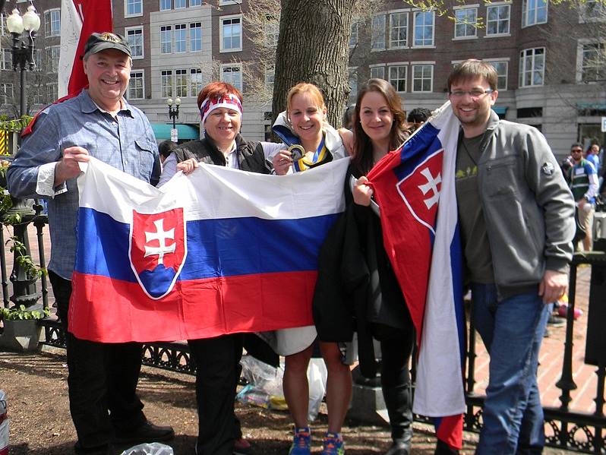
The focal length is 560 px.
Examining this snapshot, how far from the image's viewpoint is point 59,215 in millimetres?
3164

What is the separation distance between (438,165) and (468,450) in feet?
5.78

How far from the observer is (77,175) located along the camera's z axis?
301 centimetres

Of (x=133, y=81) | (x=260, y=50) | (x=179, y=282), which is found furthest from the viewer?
(x=133, y=81)

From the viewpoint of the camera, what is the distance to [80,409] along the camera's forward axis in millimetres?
3150

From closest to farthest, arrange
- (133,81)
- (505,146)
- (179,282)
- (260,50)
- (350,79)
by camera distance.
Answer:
(505,146)
(179,282)
(260,50)
(350,79)
(133,81)

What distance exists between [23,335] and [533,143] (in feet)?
15.6

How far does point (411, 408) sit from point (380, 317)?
90cm

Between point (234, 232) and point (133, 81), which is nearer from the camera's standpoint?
point (234, 232)

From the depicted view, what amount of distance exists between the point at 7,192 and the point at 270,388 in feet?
9.67

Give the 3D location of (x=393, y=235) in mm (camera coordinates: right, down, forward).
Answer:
(491, 45, 3020)

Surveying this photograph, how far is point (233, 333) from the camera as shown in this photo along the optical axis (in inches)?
125

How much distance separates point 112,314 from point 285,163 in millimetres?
1265

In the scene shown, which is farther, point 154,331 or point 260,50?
point 260,50

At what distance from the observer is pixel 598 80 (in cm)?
2781

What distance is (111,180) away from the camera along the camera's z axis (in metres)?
3.10

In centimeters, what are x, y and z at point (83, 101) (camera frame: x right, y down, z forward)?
(-124, -71, 316)

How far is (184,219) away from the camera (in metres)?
3.21

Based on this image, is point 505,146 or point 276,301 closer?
point 505,146

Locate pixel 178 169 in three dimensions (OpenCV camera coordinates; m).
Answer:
(-0.71, -0.33, 3.17)

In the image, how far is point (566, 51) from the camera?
31188 mm

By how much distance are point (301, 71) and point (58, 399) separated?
3.15 m

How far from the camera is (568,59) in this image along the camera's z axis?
102ft
